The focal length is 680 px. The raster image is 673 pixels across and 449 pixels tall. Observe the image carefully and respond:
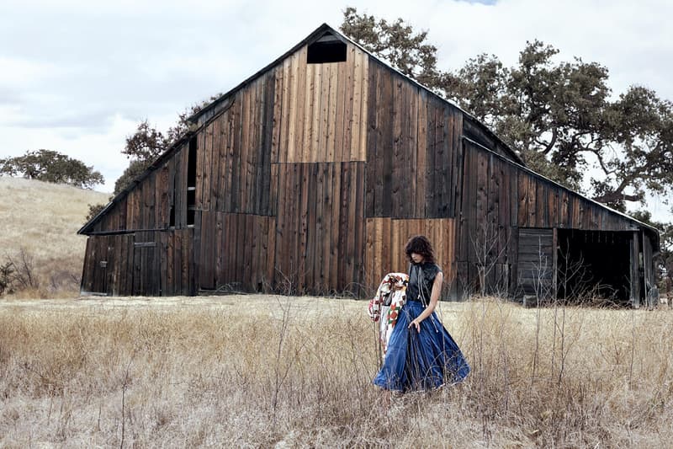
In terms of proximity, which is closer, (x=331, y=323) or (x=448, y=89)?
(x=331, y=323)

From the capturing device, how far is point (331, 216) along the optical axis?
17922mm

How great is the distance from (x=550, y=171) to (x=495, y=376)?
82.3 feet

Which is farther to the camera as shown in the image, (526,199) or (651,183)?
(651,183)

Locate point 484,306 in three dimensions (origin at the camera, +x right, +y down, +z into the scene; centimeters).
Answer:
(171, 94, 789)

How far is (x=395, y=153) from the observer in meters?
17.5

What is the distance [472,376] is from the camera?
6.48 metres

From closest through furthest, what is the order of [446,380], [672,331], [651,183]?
1. [446,380]
2. [672,331]
3. [651,183]

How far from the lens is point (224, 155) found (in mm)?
19016

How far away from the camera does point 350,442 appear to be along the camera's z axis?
5.79 meters

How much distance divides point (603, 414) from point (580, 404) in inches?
9.8

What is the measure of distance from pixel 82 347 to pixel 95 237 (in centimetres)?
1348

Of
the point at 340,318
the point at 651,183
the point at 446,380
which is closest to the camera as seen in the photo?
the point at 446,380

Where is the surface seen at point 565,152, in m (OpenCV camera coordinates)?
(11.16, -3.52, 33.28)

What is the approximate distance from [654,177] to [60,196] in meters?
39.8

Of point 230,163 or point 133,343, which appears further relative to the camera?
point 230,163

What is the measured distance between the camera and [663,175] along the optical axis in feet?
104

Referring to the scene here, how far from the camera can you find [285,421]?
19.8 ft

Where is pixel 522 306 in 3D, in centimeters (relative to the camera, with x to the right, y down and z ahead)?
(445, 195, 1633)

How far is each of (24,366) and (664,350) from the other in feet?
24.3

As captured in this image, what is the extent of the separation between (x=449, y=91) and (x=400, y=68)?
2.66m

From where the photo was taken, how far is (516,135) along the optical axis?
3112cm

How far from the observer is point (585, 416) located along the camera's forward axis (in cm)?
591
